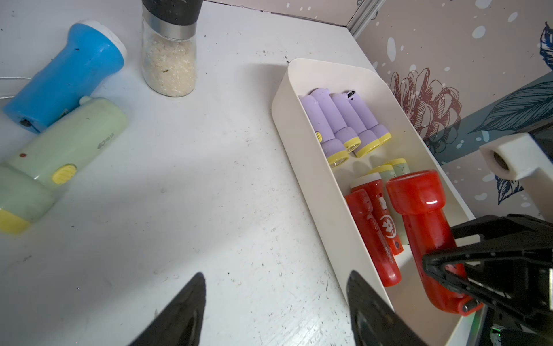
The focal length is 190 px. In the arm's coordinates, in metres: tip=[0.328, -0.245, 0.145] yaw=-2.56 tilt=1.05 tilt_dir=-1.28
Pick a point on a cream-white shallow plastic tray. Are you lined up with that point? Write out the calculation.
Cream-white shallow plastic tray: at (323, 183)
Spot straight below the gripper: (219, 283)
Gap right in the image ≈ 0.098 m
Gap up in the image ≈ 0.098 m
Image right, in the arm's axes = (cos(yaw), sin(yaw)) = (cos(-2.56), sin(-2.56)) = (-0.836, -0.549)
Image up, in the arm's axes = (-sin(yaw), cos(yaw)) = (0.549, -0.836)
Move = gap right × image right + gap up × image up = 0.098 × (-0.836, -0.549) + 0.098 × (0.549, -0.836) = (-0.028, -0.136) m
Goal = tip + move = (0.328, -0.245) + (-0.028, -0.136) = (0.300, -0.381) m
Length of the move = √((-0.028)² + (-0.136)²) = 0.139 m
Lined up (within 0.02 m)? 0.139 ≥ 0.02, so no
